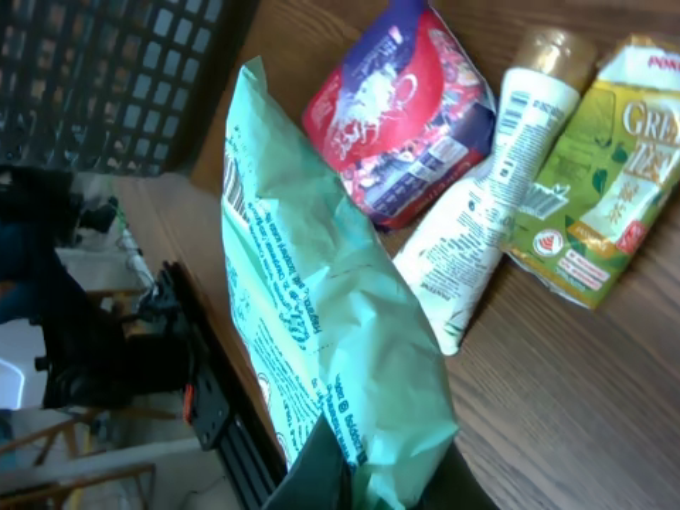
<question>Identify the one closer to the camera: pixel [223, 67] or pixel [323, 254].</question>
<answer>pixel [323, 254]</answer>
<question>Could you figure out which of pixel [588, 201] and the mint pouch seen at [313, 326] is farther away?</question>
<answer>pixel [588, 201]</answer>
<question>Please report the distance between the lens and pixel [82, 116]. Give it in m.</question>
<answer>about 0.509 meters</answer>
